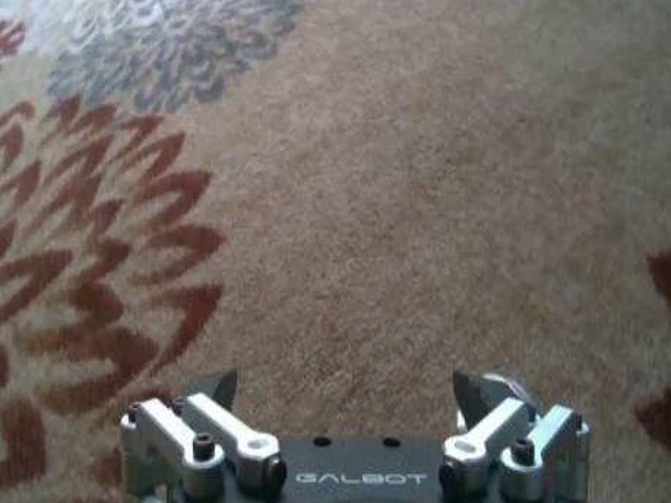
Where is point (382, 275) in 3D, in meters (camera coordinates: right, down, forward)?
(0.029, 0.011, 0.298)

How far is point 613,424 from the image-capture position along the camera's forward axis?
22.6 centimetres

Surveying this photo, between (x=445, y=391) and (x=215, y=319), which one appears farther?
(x=215, y=319)

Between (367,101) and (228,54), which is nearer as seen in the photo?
(367,101)

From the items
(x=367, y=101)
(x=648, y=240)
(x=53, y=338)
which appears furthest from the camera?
(x=367, y=101)

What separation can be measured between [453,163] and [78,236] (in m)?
0.297

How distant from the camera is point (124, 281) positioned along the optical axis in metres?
0.338

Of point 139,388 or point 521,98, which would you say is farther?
point 521,98

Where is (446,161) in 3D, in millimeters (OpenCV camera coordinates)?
(79, -49, 343)

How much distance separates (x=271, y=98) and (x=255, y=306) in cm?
18.3

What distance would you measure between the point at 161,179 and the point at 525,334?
296mm

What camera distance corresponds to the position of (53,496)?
0.846ft

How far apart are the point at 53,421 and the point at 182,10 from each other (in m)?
0.420

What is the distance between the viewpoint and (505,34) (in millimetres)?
415

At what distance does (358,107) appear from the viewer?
1.302ft

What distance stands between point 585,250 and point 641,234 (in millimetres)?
32

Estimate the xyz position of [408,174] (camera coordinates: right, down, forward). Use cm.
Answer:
(5.2, -4.2, 34.3)

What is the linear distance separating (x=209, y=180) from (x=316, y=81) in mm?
123

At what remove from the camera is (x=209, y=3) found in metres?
0.571

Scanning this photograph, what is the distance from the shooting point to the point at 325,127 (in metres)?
0.391

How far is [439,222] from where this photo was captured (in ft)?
1.025

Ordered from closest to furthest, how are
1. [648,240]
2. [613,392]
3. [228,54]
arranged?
[613,392], [648,240], [228,54]

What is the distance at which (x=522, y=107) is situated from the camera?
35.9cm
